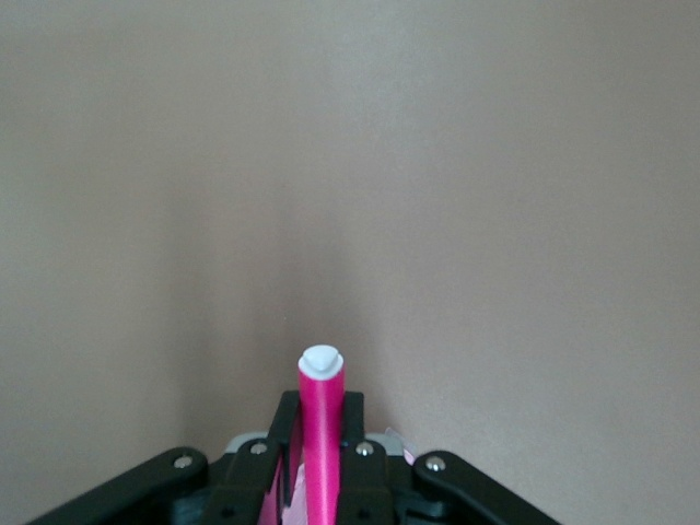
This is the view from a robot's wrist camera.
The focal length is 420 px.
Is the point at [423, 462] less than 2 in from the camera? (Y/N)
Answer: N
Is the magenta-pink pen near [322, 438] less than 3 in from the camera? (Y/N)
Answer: N
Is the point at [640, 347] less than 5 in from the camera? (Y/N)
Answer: N
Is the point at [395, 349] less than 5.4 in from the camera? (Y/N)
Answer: N
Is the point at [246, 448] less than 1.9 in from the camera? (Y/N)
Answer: N
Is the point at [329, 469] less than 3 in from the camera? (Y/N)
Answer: N
